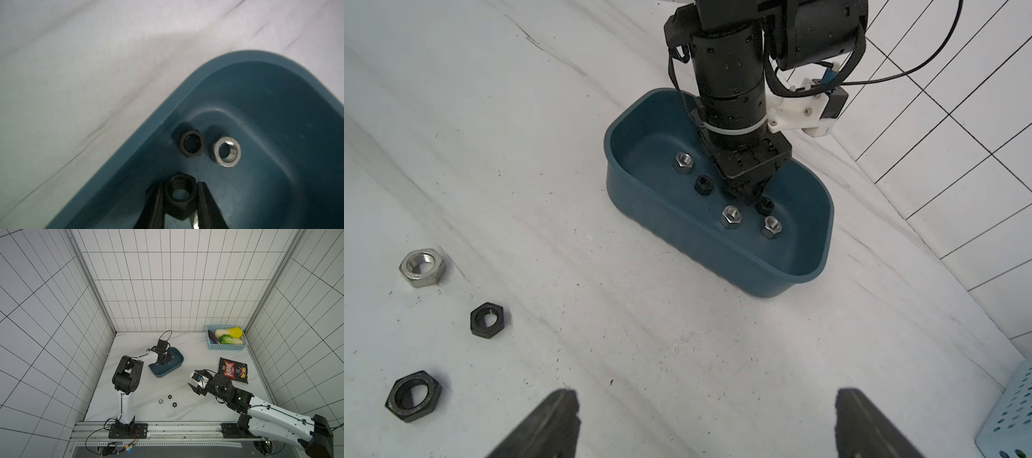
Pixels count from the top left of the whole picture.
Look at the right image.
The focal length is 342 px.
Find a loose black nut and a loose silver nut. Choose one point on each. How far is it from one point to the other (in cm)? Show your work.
Loose black nut: pixel (488, 320), depth ≈ 25.9 cm
Loose silver nut: pixel (422, 267), depth ≈ 26.2 cm
Gap across the image ≈ 6.5 cm
Depth gap = 26.2 − 25.9 = 0.3 cm
Straight-line distance = √(gap across the image² + depth gap²) = √(6.5² + 0.3²) = 6.5 cm
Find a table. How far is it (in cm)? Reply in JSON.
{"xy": [602, 330], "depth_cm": 28.4}
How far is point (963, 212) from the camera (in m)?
0.52
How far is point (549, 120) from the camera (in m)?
0.40
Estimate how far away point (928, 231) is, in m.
0.56
